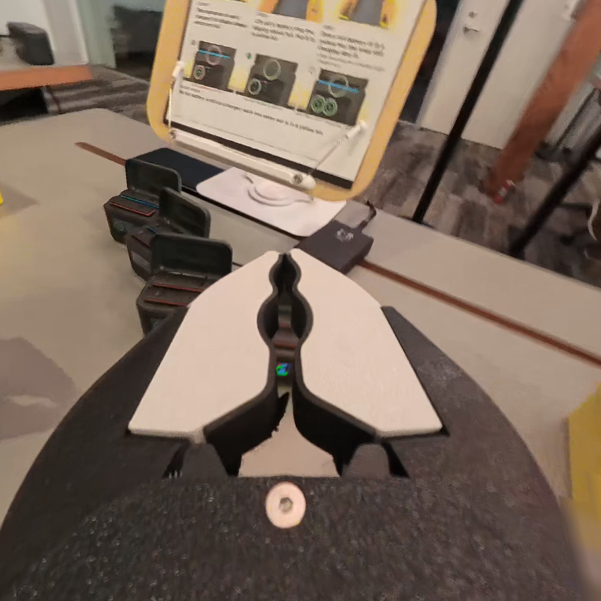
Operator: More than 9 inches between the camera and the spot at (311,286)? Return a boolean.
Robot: false
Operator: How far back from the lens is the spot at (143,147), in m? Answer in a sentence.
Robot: From the viewpoint of this photo, the spot at (143,147) is 0.612 metres away.
